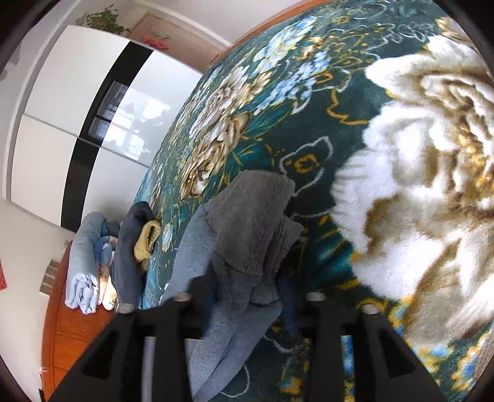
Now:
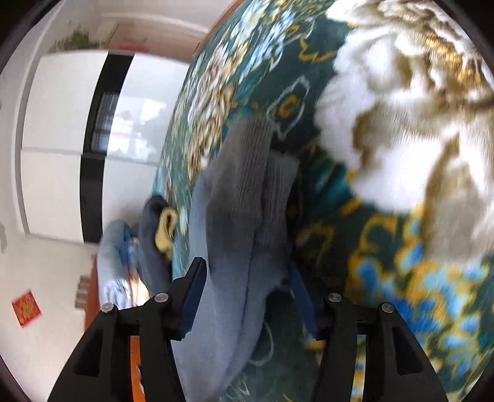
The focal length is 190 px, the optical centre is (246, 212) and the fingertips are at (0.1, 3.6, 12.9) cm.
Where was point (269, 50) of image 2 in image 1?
[295, 91]
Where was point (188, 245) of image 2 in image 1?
[171, 265]
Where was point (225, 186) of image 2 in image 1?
[232, 238]
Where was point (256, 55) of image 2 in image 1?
[278, 90]
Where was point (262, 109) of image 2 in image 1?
[276, 156]
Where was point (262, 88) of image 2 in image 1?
[280, 131]
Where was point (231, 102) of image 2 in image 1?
[242, 133]
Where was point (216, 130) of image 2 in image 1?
[220, 158]
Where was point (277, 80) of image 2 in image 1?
[298, 129]
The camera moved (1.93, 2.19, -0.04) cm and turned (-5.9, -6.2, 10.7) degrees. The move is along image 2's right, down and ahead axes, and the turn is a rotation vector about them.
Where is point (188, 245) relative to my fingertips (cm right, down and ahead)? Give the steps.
Match in image 1: (171, 265)
Lens distortion: too large to triangulate
Estimated depth ~ 34.8 cm
Right of the camera ~ -11.0 cm
Down from the camera ~ 6.5 cm
From the fingertips = (right, down, depth) - fingertips = (-11.0, 6.5, 34.8) - (0.1, 3.6, 12.9) = (-11.1, 2.9, 21.9) cm
Would the fingertips close on that exact spot? no
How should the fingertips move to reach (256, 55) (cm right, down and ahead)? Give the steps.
Match in image 1: (278, 90)
Lens distortion: large, but it mostly cancels out here
Without the rotation = (278, 90) rotated by (5.9, 6.2, -10.7) degrees = (275, 51)
Parallax in x = 275 - 256 = 19 px
Pixels from centre = 275 - 246 = 29 px
Depth = (focal length * move right - pixels from centre * move ahead) / parallax = (190 * 1.93 - 29 * (-0.04)) / 19 = (366.7 - (-1.16)) / 19 = 367.86 / 19 = 19.4 cm
Right of the camera ~ 1.4 cm
Down from the camera ~ -21.5 cm
From the fingertips = (right, down, depth) - fingertips = (1.4, -21.5, 19.4) - (0.1, 3.6, 12.9) = (1.3, -25.1, 6.5) cm
Would the fingertips close on that exact spot? no
